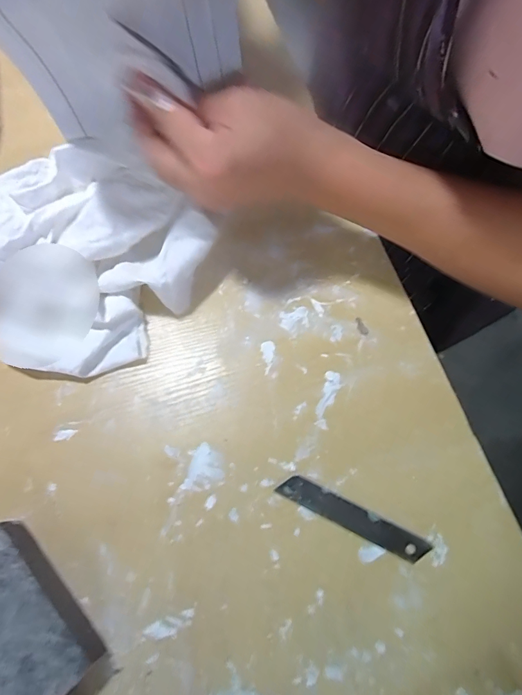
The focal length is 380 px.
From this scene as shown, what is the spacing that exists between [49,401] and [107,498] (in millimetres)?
85

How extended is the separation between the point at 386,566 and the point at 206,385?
0.167 m

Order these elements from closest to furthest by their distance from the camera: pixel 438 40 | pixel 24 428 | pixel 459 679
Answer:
pixel 438 40
pixel 459 679
pixel 24 428

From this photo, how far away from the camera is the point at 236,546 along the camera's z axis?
0.800 ft

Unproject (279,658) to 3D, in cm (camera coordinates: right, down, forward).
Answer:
(1.1, 18.1, 22.2)

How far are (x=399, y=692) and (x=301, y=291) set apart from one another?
260mm

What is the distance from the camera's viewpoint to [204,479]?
0.851 feet

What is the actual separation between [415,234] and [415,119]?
100 millimetres

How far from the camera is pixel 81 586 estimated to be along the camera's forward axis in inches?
9.37

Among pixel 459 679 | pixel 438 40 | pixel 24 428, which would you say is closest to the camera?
pixel 438 40

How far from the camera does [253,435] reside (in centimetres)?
27.1

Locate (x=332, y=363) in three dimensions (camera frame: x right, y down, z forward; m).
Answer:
(0.054, 0.012, 0.286)

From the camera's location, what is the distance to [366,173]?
23.5 cm

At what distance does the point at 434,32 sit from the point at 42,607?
0.343m

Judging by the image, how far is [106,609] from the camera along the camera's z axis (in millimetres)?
234

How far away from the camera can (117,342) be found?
0.292 meters

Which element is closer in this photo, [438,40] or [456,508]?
[438,40]

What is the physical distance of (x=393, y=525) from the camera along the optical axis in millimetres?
245

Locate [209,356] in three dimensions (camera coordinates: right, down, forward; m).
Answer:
(-0.039, 0.007, 0.291)

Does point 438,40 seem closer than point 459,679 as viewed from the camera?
Yes

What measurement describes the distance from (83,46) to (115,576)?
0.315 m

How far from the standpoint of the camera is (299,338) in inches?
11.58
